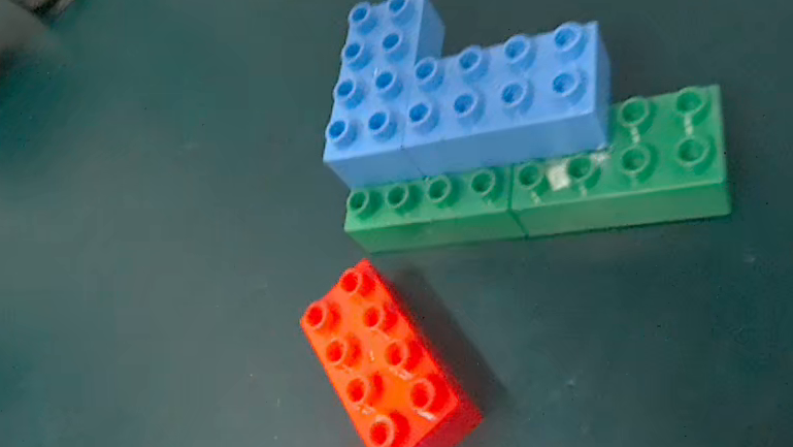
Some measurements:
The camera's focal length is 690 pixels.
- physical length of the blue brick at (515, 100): 6.7cm
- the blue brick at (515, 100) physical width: 3.8cm
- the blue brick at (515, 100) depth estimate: 22.1cm
